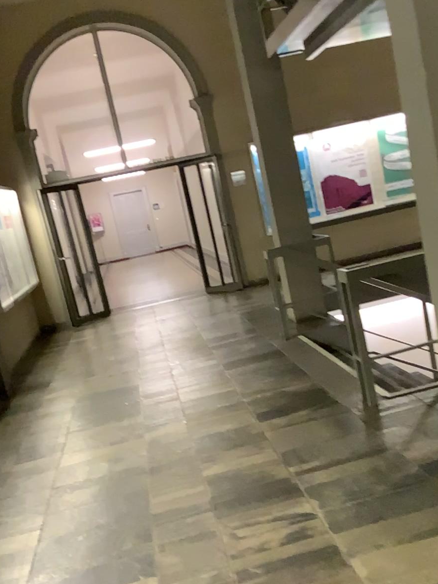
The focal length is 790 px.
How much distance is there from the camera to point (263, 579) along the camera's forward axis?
304cm

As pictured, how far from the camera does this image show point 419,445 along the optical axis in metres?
4.08

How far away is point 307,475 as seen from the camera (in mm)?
4051

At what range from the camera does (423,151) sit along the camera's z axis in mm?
3968

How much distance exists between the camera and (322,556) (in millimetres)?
3118

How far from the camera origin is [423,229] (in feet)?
13.3

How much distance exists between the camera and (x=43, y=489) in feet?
15.3

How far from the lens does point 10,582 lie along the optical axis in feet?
11.7
